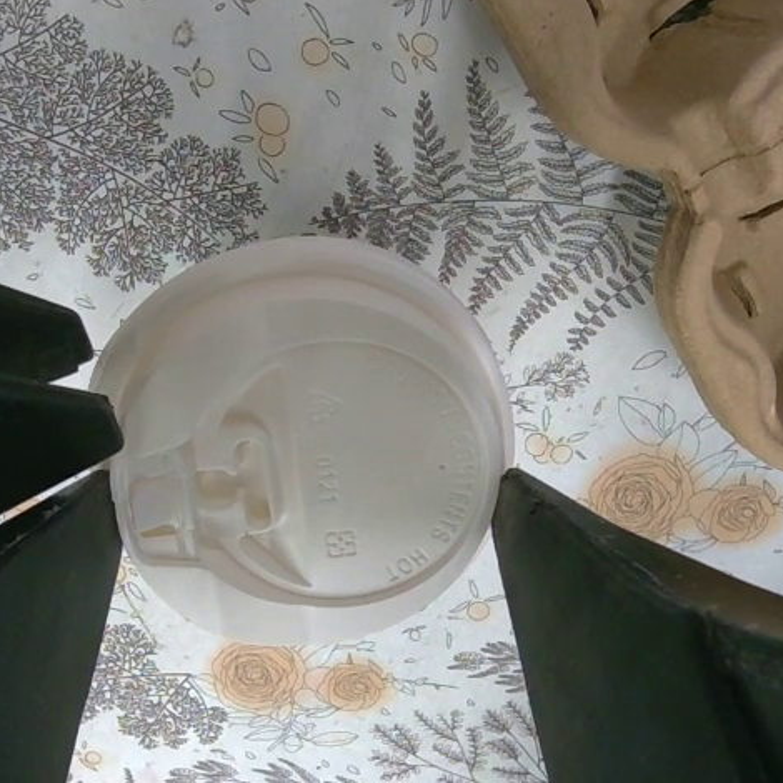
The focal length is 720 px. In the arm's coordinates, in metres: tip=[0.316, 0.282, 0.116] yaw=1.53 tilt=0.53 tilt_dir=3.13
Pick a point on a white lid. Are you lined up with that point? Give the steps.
White lid: at (300, 379)
Going straight down, the gripper lands at: (306, 479)
Error right in the image ~ -0.001 m
Error up in the image ~ 0.025 m
Image right, in the arm's axes = (cos(yaw), sin(yaw)) = (cos(1.53), sin(1.53)) = (0.041, 0.999)
Image up, in the arm's axes = (-sin(yaw), cos(yaw)) = (-0.999, 0.041)
Move = error right * image right + error up * image up = -0.001 * (0.041, 0.999) + 0.025 * (-0.999, 0.041) = (-0.025, 0.000) m
Goal = tip + move = (0.316, 0.282) + (-0.025, 0.000) = (0.291, 0.282) m
Distance to move = sqrt((-0.025)**2 + 0.000**2) = 0.025 m
Lined up (within 0.02 m)? 0.025 >= 0.02, so no
